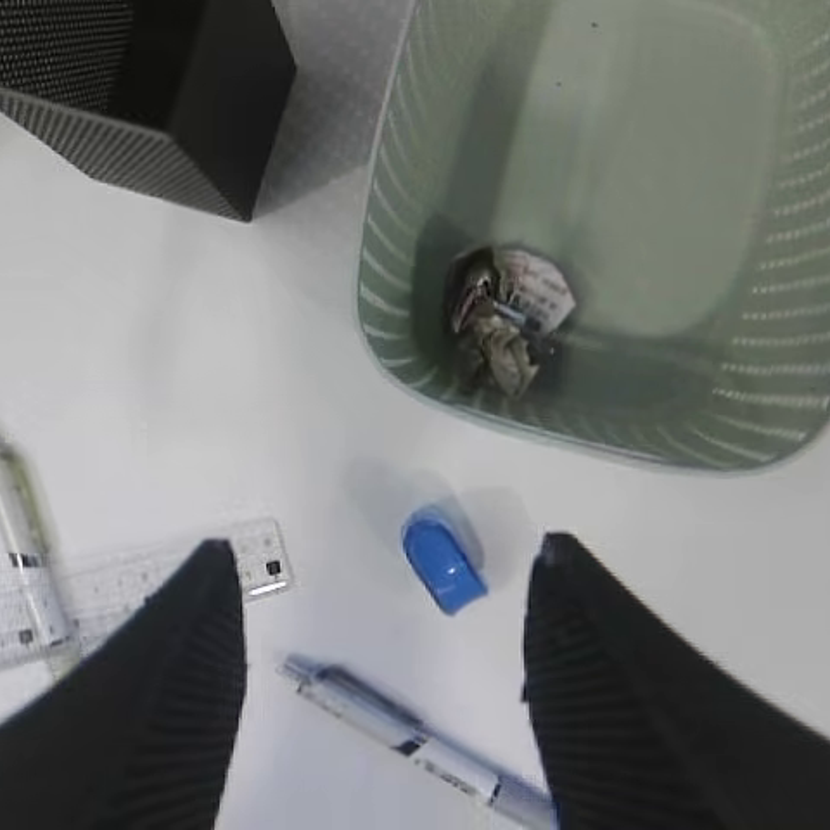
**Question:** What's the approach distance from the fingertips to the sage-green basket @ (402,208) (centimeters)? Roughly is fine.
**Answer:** About 21 centimeters

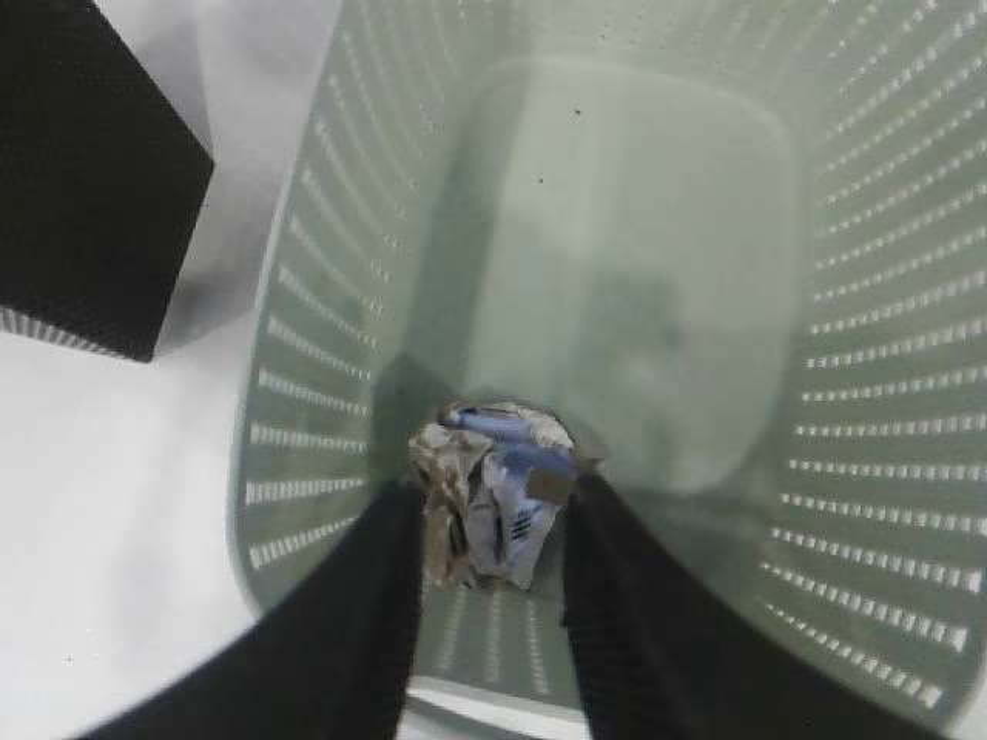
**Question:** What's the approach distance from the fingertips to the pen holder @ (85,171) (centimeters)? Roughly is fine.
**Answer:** About 8 centimeters

